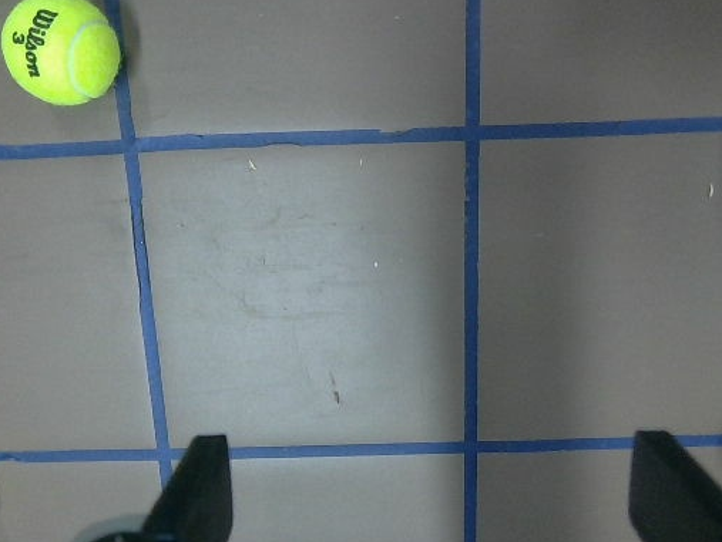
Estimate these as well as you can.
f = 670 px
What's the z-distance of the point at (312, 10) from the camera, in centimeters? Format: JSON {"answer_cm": 44.9}
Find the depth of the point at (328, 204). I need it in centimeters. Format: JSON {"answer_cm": 47.7}
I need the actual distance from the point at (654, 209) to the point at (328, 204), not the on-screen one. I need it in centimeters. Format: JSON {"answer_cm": 23.1}
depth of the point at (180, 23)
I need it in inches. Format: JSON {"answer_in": 17.9}
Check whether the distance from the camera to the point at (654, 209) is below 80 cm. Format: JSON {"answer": true}
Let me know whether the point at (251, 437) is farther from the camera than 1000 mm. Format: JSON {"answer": false}
